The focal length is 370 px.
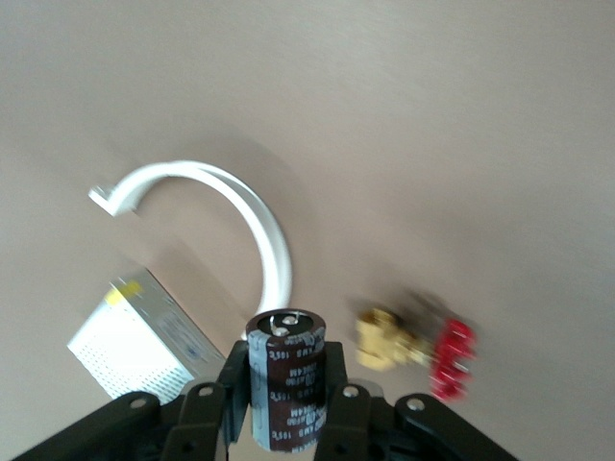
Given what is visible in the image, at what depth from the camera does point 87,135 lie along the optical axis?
0.316 meters

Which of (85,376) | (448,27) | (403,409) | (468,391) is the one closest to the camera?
(403,409)

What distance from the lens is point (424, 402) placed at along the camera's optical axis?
0.109 meters

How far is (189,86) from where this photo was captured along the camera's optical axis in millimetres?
273

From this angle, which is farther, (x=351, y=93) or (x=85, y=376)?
(x=85, y=376)

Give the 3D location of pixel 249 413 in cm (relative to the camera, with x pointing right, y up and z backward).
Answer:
(-5.2, -15.2, -31.5)

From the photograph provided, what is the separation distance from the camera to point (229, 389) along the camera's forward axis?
124 mm

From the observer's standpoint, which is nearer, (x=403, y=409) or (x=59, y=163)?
(x=403, y=409)

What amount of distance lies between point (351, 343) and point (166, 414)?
18.9 cm

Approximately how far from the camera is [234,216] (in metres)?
0.288

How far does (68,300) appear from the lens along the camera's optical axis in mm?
381

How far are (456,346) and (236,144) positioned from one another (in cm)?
20.0

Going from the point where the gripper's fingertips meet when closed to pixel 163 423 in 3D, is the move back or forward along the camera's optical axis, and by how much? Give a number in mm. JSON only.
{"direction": "back", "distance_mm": 55}

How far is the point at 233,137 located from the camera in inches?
10.70

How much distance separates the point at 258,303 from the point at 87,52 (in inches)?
9.54

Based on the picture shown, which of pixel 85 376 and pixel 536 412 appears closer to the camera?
pixel 536 412

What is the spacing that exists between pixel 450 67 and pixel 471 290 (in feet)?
0.456

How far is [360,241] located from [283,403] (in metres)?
0.148

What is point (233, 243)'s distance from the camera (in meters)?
0.295

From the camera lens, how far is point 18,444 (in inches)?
19.10

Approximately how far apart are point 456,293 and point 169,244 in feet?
0.757

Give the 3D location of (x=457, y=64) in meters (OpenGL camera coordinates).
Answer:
(0.085, 0.098, -0.214)

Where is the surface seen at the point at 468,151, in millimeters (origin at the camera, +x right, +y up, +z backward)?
(95, 50, -224)

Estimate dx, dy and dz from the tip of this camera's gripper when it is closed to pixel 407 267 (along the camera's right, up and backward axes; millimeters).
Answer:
(77, 40, -89)

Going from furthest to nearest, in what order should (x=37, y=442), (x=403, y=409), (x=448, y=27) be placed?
1. (x=37, y=442)
2. (x=448, y=27)
3. (x=403, y=409)

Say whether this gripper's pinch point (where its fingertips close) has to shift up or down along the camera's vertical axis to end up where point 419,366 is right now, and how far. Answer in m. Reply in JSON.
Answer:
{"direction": "down", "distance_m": 0.034}

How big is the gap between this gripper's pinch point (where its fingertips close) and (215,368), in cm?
17.8
